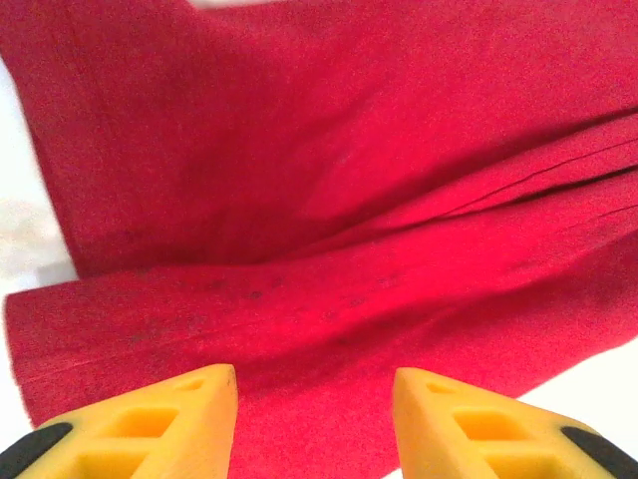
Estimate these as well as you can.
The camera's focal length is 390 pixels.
**Question:** From where this photo was taken, how far away is the point at x=18, y=293? Answer in inches. Leave out the unit.
**Answer:** 5.3

**Question:** Is the point at x=466, y=295 or is the point at x=333, y=354 the farther one from the camera?
**Answer:** point at x=466, y=295

**Question:** Say how far the point at x=333, y=354 is from the point at x=18, y=293. Answer in inches. Leave out the unit.
**Answer:** 4.8

**Question:** Distance of the point at x=474, y=432 from camera < 2 inches?
**Answer:** No.

**Question:** does the point at x=624, y=135 sit further than 4 inches away from the lens
**Answer:** Yes.

**Question:** Is the point at x=348, y=313 in excess of 10 inches from the lens?
**Answer:** No.

**Question:** How much distance separates the camera from the point at x=504, y=34? Answer in inches. Leave out the unit.
**Answer:** 8.3

**Question:** Tell me how far it is between the point at x=504, y=34 and the point at x=624, y=135. Answer in inches. Leave out the unit.
**Answer:** 4.0

